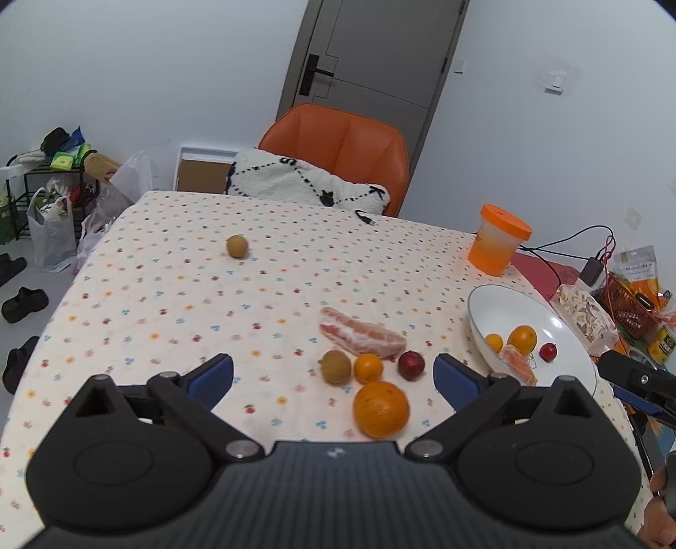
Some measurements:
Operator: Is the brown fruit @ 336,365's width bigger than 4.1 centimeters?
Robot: No.
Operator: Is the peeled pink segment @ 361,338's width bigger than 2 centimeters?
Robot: Yes.
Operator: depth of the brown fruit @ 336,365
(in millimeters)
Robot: 244 millimeters.
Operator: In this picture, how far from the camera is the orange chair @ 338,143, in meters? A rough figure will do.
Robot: 0.95 meters.
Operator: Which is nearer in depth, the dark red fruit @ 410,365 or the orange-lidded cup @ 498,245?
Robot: The dark red fruit.
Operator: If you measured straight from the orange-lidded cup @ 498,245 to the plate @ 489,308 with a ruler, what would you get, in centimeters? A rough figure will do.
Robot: 17 centimeters.
